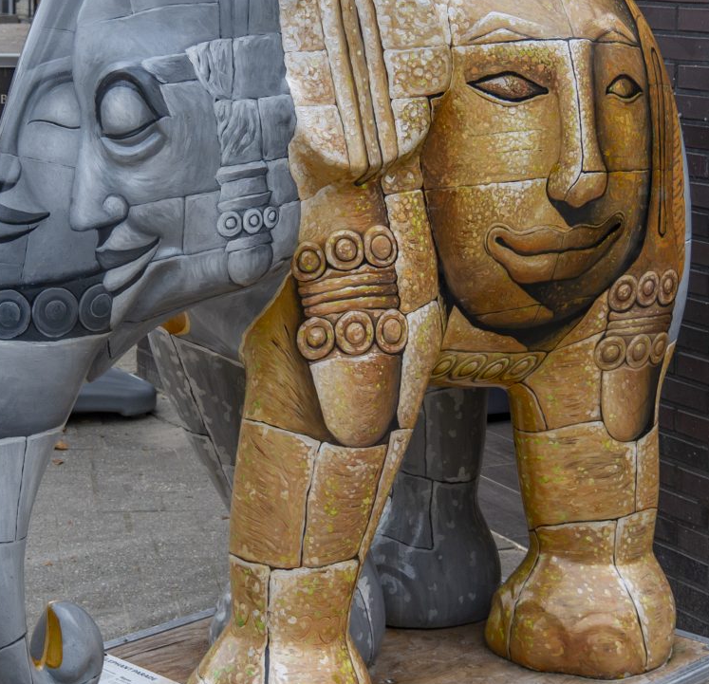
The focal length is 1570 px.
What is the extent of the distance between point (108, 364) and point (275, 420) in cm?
33

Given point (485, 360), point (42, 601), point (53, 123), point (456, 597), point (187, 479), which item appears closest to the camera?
point (53, 123)

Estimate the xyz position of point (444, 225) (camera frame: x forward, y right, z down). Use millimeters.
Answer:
(2961, 170, -220)

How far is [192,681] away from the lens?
3.09 meters

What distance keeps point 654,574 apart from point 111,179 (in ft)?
5.34

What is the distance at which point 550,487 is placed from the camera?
341 cm

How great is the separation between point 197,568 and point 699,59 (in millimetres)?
2240

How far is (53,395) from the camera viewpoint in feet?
8.58

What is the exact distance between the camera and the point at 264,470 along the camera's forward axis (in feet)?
9.56

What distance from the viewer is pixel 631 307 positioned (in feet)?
10.8

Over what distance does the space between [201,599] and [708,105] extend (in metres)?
2.08

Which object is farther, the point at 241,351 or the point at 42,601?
the point at 42,601

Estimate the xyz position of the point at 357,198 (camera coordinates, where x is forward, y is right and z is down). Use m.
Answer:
(2.82, 0.01, -0.26)

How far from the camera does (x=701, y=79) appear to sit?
3967mm

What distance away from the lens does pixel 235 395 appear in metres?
3.38

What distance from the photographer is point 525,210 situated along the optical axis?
3.00 meters

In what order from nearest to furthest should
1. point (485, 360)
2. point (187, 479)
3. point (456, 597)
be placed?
1. point (485, 360)
2. point (456, 597)
3. point (187, 479)

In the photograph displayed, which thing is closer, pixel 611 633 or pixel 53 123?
pixel 53 123

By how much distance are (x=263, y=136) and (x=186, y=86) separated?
0.53 ft

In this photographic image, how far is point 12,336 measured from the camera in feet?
8.43

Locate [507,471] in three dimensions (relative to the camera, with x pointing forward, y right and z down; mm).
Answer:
(5984, 581, 495)

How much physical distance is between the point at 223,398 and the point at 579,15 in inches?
43.3

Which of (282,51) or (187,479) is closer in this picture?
(282,51)
